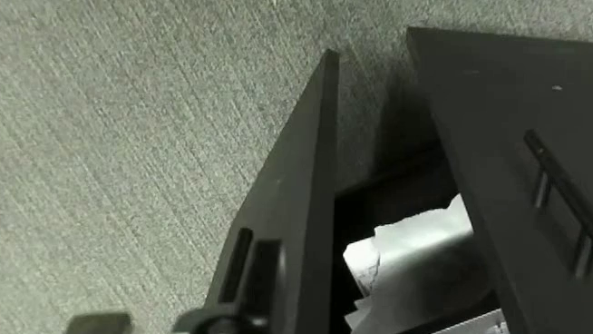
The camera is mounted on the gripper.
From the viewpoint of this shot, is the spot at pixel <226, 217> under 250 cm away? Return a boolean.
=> true
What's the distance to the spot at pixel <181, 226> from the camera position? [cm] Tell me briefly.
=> 113.9 cm from the camera.
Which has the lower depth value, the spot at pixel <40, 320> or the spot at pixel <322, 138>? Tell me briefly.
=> The spot at pixel <322, 138> is nearer.
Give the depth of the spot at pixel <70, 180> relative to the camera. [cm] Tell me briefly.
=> It's roughly 111.9 cm from the lens.
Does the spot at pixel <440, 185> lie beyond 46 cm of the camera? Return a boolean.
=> true
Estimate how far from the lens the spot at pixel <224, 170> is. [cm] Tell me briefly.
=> I'd say 109.5 cm.
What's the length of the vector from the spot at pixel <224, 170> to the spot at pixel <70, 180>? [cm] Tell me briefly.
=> About 25.3 cm apart.
